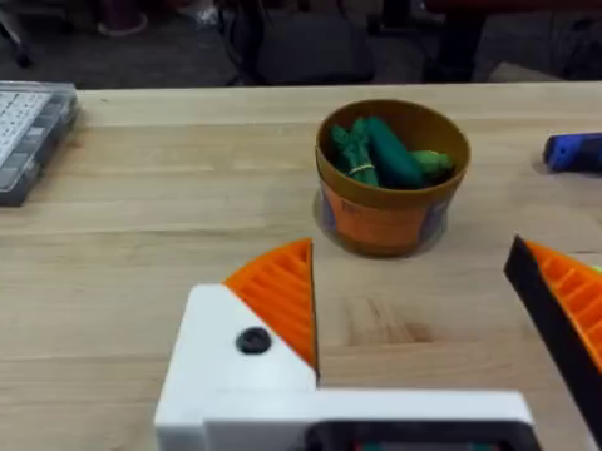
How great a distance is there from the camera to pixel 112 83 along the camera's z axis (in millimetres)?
2105

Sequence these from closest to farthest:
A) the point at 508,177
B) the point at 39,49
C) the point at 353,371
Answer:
the point at 353,371, the point at 508,177, the point at 39,49

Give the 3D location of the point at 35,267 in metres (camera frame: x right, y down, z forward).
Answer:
(-0.248, 0.039, 0.428)

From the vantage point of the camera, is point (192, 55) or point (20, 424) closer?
point (20, 424)

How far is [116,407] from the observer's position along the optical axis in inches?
15.51

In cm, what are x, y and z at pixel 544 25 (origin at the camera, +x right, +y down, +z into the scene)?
(117.3, -96.2, 220.2)

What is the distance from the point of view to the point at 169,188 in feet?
1.505

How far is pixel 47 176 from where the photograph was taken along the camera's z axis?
1.480 feet

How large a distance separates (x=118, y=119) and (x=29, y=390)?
10.36 inches

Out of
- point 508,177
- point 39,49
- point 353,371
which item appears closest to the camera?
point 353,371

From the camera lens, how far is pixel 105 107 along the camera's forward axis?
46.2cm

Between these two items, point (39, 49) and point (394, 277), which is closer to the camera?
point (394, 277)

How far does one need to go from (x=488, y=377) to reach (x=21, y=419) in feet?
1.309

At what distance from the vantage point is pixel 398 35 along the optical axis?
215.0 cm

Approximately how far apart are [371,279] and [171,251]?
7.79 inches

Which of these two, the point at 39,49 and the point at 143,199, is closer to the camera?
the point at 143,199

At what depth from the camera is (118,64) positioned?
2.148 meters

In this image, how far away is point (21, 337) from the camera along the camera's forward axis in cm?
40.7

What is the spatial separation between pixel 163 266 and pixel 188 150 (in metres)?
0.118

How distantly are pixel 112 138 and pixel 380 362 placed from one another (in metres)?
0.333

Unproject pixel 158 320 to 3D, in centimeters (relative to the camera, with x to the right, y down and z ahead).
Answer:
(-13.0, 8.7, 41.7)

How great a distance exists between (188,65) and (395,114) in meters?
1.971

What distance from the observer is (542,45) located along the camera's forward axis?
214.1 cm
